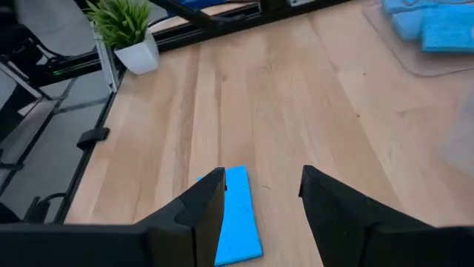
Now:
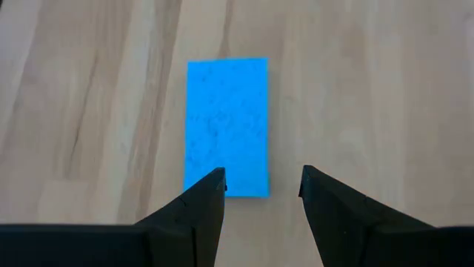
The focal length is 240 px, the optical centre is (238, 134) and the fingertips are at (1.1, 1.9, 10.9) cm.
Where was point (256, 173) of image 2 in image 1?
[250, 238]
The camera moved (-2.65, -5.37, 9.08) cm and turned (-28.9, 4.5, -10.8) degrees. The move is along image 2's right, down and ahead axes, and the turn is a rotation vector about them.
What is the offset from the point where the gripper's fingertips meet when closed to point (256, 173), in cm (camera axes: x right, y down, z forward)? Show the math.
In image 1: (250, 238)
Lens distortion: small
With the camera's turn undone = (250, 238) rotated by (28.9, -4.5, 10.8) degrees = (224, 110)
Disparity in y = 110 - 173 = -63 px
Pixels from centre = 110 - 134 = -24 px
Depth = (focal length × move down - pixels from centre × move ahead) / disparity = (240 × (-5.37) - (-24) × 9.08) / (-63) = (-1288.8 - (-217.92)) / (-63) = -1070.88 / (-63) = 17.0 cm
Right of the camera = (x - centre x) × depth / focal length = (256 - 238) × 17.0 / 240 = 1.3 cm
Down from the camera = (y - centre y) × depth / focal length = (173 - 134) × 17.0 / 240 = 2.8 cm
From the fingertips = (right, down, depth) - fingertips = (1.3, 2.8, 17.0) - (1.1, 1.9, 10.9) = (0.2, 0.9, 6.1) cm
Would closing now pinch that exact spot? no
